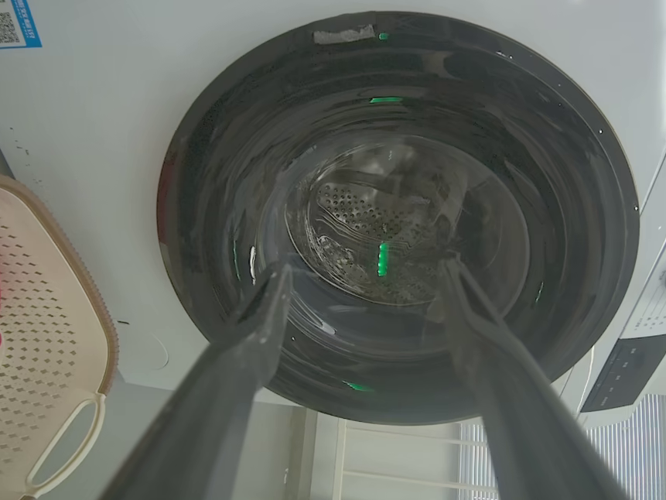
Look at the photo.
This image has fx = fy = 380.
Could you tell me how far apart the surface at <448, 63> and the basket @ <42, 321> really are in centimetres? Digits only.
53.4

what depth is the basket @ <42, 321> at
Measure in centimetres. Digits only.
48.3

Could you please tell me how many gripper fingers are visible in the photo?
Two gripper fingers

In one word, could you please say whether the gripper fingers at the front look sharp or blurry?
Blurry

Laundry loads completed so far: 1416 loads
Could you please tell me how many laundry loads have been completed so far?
So far, 1416 loads have been completed.

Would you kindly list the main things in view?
A white washing machine with a dark round door, a beige perforated basket and two gripper fingers are in view.

